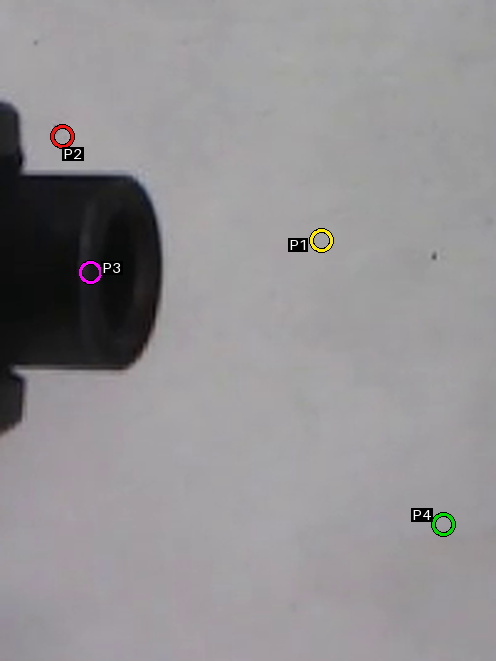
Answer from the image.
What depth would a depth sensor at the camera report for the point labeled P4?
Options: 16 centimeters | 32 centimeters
32 centimeters
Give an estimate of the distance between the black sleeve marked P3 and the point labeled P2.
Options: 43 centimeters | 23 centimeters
23 centimeters
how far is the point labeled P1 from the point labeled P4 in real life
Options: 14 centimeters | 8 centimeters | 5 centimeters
8 centimeters
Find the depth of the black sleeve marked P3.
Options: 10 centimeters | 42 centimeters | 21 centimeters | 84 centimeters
10 centimeters
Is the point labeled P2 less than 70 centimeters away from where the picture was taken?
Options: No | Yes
Yes
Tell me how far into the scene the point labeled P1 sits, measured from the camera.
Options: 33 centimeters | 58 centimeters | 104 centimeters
33 centimeters
